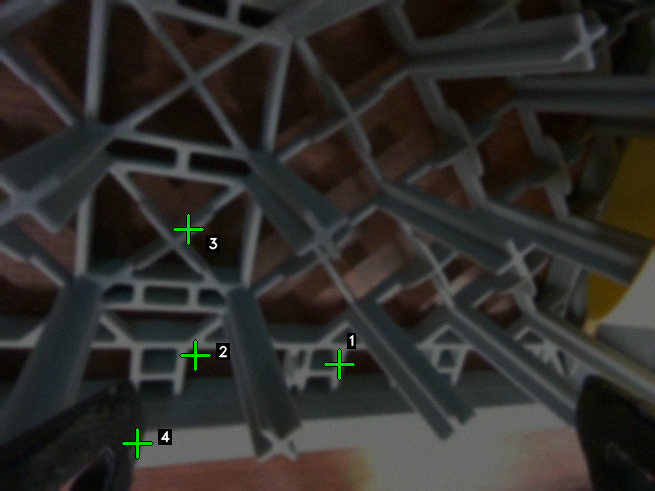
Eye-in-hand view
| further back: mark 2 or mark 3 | mark 2 |
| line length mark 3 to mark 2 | 6.0 cm |
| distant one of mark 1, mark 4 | mark 1 |
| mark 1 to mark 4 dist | 11.3 cm |
